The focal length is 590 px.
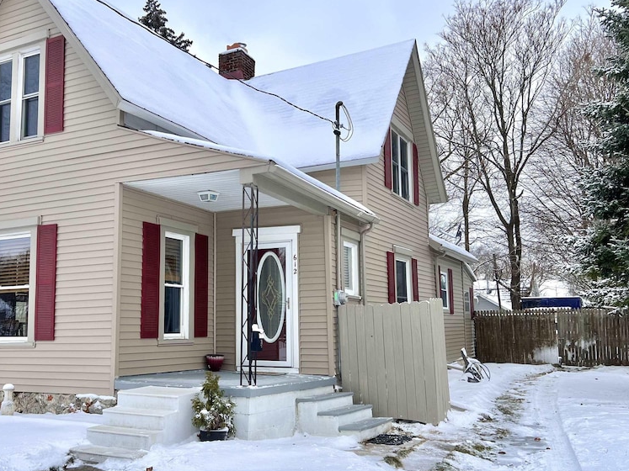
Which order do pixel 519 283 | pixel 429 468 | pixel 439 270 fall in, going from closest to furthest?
pixel 429 468 < pixel 439 270 < pixel 519 283

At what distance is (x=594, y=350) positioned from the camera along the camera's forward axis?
18462 mm

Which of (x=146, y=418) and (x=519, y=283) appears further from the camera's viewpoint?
(x=519, y=283)

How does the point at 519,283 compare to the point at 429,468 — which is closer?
the point at 429,468

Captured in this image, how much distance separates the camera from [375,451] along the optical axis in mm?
6717

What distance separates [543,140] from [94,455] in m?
22.4

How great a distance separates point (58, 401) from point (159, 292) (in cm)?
214

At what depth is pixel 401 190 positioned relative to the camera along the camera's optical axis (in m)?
13.6

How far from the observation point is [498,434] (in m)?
8.36

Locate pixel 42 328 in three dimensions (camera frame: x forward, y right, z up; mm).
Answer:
(8520, -4070, -1390)

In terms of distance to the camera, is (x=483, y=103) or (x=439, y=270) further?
(x=483, y=103)

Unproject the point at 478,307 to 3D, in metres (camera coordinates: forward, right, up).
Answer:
(45.53, 12.36, -5.48)

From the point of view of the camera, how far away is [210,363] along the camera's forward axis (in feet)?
30.7

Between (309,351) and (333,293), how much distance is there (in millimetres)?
996

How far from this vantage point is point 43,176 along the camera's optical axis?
29.6ft

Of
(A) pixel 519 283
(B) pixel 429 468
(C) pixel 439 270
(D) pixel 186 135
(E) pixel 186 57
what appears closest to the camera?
(B) pixel 429 468

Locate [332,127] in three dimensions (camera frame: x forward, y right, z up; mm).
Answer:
(11828, 334, 2129)

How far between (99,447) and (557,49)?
2348 cm

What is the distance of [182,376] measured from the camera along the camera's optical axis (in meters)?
8.38

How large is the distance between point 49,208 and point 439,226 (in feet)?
77.6

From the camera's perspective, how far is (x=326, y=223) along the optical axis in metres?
9.36

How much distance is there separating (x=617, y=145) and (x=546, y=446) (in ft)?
20.8

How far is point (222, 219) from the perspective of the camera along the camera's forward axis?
33.7 ft
